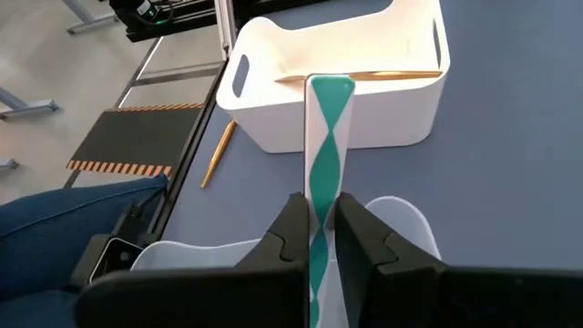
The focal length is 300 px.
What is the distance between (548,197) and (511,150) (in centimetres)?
4.6

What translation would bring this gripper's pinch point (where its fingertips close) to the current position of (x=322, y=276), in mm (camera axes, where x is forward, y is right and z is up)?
(3, 2, -24)

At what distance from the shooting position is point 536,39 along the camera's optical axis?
0.973 ft

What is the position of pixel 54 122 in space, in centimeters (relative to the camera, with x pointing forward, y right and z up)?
(227.5, -182.4, 31.5)

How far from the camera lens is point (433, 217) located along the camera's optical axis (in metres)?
0.241

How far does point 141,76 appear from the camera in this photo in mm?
2252

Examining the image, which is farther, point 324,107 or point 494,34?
point 494,34

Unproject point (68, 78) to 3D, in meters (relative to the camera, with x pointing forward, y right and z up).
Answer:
(2.591, -1.949, 0.745)

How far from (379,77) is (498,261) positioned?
0.549 ft

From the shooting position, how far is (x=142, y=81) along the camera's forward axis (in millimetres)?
2202

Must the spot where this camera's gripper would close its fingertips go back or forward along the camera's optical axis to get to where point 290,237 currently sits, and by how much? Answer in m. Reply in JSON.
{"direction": "back", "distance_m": 0.038}

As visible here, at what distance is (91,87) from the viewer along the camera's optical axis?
7.779ft

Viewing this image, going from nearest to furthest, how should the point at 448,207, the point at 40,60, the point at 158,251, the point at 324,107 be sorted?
the point at 324,107 → the point at 158,251 → the point at 448,207 → the point at 40,60

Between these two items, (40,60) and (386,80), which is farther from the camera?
(40,60)

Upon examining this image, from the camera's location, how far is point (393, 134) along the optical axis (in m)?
0.268

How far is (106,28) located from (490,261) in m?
3.619

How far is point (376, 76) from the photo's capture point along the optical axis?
25.8 centimetres

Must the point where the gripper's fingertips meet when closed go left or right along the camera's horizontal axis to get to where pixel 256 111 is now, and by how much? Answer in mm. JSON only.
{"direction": "left", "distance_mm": 40}

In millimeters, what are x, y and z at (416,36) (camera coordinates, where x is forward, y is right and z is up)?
(299, 129, 128)

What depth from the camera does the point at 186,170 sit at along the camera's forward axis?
0.362 meters

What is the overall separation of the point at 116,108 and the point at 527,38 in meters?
2.337

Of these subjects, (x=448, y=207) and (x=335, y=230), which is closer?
(x=335, y=230)

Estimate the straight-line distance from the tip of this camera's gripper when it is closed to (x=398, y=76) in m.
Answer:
0.175

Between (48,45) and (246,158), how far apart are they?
4.030 metres

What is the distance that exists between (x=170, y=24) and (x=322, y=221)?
597 mm

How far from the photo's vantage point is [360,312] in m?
0.077

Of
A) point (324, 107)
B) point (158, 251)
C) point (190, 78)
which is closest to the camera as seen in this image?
point (324, 107)
